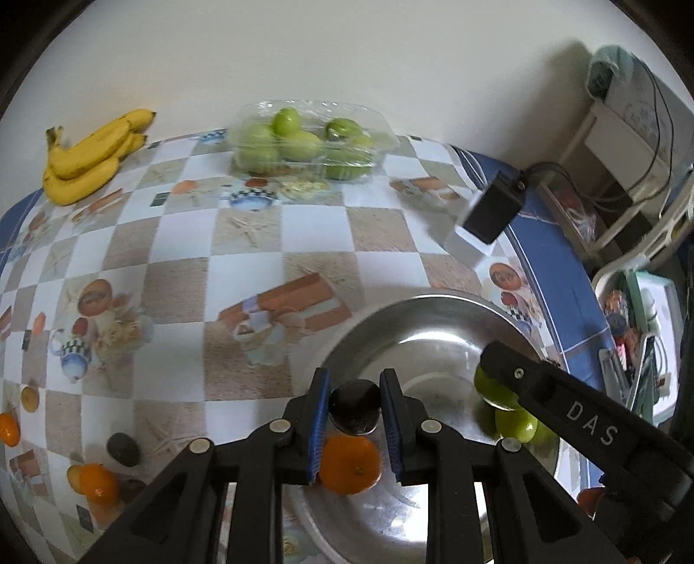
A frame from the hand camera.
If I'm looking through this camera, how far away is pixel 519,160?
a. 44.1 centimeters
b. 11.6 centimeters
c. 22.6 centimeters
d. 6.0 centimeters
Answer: a
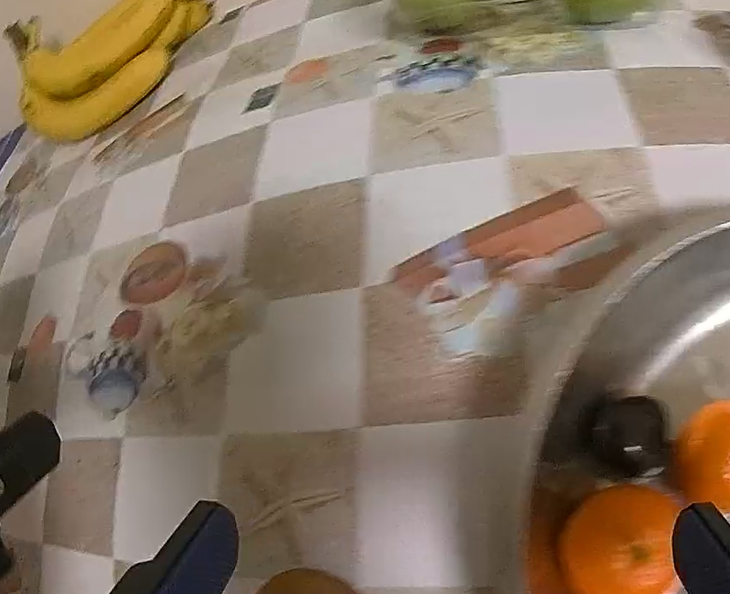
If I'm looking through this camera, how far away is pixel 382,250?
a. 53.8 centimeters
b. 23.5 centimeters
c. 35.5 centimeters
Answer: b
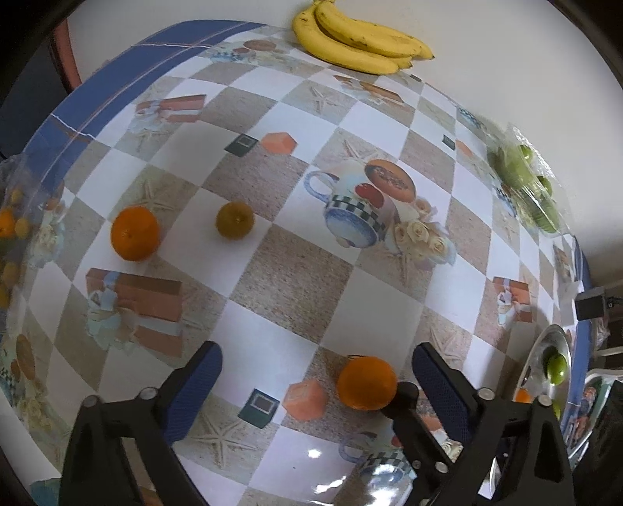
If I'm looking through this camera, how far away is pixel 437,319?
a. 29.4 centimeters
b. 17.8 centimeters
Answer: b
